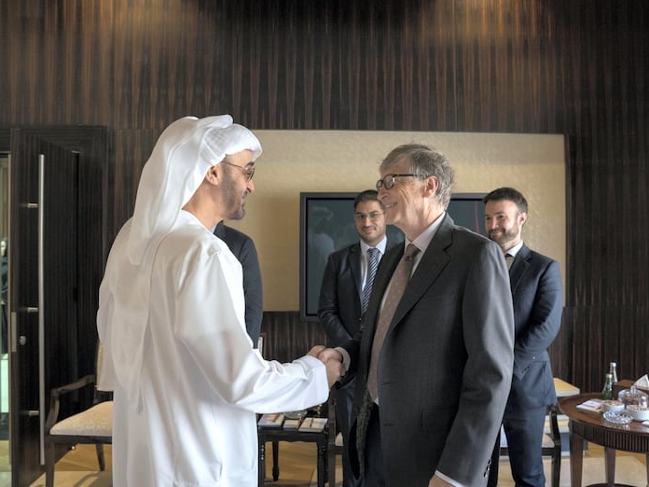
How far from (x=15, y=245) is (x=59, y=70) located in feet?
6.21

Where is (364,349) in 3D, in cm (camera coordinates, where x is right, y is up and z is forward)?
(14, -36, 219)

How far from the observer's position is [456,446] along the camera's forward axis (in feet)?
6.05

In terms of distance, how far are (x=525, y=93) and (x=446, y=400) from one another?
4.33 metres

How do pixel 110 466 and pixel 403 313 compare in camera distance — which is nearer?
pixel 403 313

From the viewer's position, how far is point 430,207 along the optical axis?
2.14 meters

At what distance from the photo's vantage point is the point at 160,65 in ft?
18.1

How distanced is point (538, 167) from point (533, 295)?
2565 mm

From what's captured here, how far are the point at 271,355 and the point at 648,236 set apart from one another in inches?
139

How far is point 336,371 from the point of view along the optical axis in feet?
7.09

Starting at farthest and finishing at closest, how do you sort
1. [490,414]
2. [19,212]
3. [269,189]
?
1. [269,189]
2. [19,212]
3. [490,414]

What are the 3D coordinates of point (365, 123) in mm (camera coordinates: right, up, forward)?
(355, 1047, 5566)

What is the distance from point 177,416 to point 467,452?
828 millimetres

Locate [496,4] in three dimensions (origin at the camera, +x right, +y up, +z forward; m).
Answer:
(1.53, 2.13, 5.65)

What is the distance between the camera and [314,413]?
13.0ft

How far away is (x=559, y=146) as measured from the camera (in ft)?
18.5

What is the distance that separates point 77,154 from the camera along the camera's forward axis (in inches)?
210

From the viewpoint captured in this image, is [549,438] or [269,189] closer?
[549,438]

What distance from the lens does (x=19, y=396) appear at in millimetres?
4303

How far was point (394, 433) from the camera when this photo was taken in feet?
6.43

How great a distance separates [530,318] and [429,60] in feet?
9.87

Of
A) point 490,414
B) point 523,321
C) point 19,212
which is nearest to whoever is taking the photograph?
point 490,414
